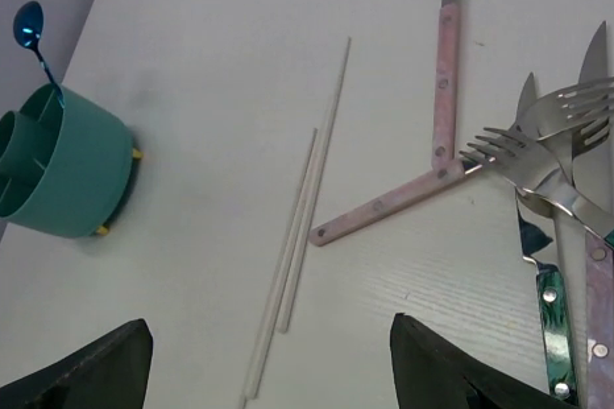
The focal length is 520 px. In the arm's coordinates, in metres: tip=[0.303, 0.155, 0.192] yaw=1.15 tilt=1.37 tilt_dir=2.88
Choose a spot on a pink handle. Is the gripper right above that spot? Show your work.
Pink handle: pixel (448, 20)
Where the gripper would land: (483, 405)
Offset right in the image ≈ 0.026 m (as if seen from straight overhead; perspective puts the point's pixel left of the landing spot)
Offset up in the image ≈ 0.237 m
Image right, in the arm's axes = (cos(yaw), sin(yaw)) = (cos(1.15), sin(1.15)) = (0.408, 0.913)
Image up, in the arm's axes = (-sin(yaw), cos(yaw)) = (-0.913, 0.408)
Move = offset right · image right + offset up · image up = 0.026 · (0.408, 0.913) + 0.237 · (-0.913, 0.408) = (-0.206, 0.120) m
New position = tip + move = (0.303, 0.155) + (-0.206, 0.120) = (0.097, 0.275) m
Distance to move = √((-0.206)² + 0.120²) = 0.238 m
Lined up (within 0.02 m)? 0.238 ≥ 0.02, so no
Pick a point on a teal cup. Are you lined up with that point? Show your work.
Teal cup: pixel (62, 161)
Where the gripper would land: (483, 405)
Offset right in the image ≈ -0.310 m
Offset up in the image ≈ 0.239 m
Image right, in the arm's axes = (cos(yaw), sin(yaw)) = (cos(1.15), sin(1.15)) = (0.408, 0.913)
Image up, in the arm's axes = (-sin(yaw), cos(yaw)) = (-0.913, 0.408)
Move = offset right · image right + offset up · image up = -0.310 · (0.408, 0.913) + 0.239 · (-0.913, 0.408) = (-0.345, -0.186) m
New position = tip + move = (0.303, 0.155) + (-0.345, -0.186) = (-0.042, -0.031) m
Distance to move = √((-0.345)² + (-0.186)²) = 0.392 m
Lined up (within 0.02 m)? 0.392 ≥ 0.02, so no
